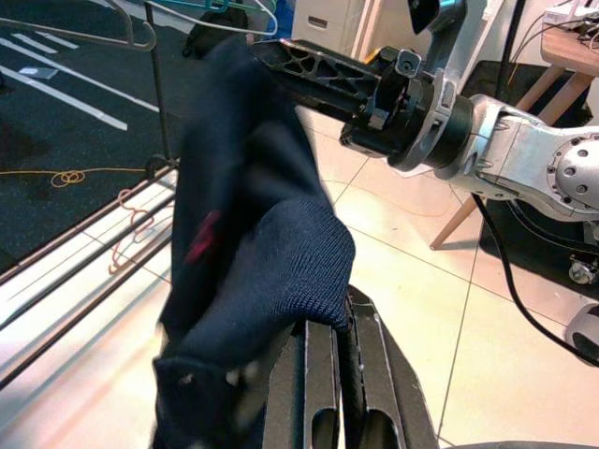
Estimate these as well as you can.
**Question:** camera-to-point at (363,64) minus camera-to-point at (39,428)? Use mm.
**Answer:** -534

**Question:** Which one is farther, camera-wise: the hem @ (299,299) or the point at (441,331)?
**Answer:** point at (441,331)

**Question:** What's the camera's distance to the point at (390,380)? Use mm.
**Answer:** 68

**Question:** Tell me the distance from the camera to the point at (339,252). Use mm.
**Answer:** 95

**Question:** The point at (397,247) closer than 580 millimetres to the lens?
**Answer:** No

